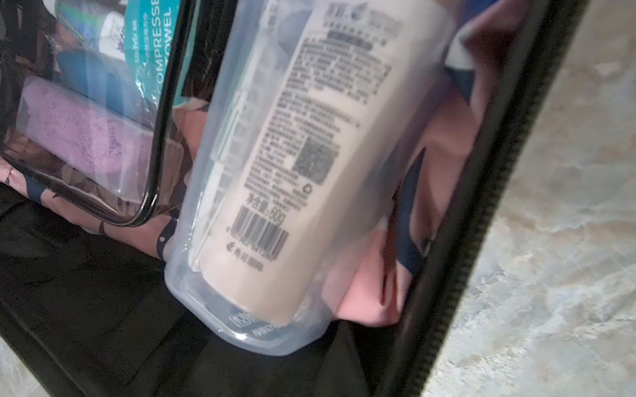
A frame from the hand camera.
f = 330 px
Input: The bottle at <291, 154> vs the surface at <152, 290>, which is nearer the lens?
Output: the bottle at <291, 154>
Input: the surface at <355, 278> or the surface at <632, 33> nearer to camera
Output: the surface at <355, 278>
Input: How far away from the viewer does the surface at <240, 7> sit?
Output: 12.3 centimeters
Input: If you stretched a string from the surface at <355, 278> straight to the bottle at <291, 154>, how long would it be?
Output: 4.8 centimeters
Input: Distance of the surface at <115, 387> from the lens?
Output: 12.2 centimeters
